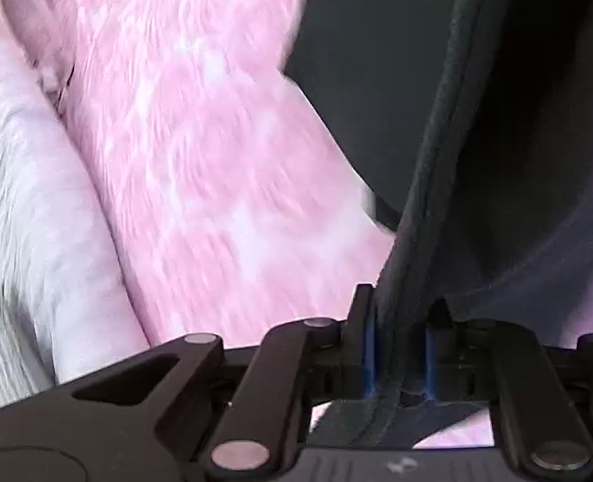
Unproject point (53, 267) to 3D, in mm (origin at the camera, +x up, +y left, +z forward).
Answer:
(-42, 334, 693)

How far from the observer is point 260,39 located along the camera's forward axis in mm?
487

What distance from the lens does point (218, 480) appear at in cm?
6.5

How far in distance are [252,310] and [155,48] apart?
37.1cm

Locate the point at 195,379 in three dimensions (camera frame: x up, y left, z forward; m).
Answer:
(-0.024, 0.018, 0.092)

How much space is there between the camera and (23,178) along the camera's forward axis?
743 millimetres

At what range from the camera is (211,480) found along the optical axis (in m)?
0.066

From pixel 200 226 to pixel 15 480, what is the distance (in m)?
0.511

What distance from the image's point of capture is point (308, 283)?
0.440 metres

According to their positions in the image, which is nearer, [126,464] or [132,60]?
[126,464]

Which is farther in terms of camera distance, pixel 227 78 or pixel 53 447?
pixel 227 78

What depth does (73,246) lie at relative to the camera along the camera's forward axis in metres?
0.712

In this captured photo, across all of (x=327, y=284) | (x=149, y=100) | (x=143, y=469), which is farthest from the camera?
(x=149, y=100)

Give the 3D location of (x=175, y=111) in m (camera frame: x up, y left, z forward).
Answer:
(0.143, 0.143, 0.607)

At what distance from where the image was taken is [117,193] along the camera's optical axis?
0.741 meters

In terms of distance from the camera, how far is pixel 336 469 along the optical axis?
0.065m

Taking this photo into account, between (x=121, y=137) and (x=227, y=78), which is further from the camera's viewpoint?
(x=121, y=137)

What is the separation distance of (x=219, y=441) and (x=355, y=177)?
342 mm

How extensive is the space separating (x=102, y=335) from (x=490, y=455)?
0.643 meters

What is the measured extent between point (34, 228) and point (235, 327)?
15.30 inches

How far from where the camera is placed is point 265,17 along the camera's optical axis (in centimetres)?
48.4

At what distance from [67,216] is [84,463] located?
2.407 ft

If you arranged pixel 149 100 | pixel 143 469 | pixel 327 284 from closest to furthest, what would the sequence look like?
pixel 143 469 < pixel 327 284 < pixel 149 100
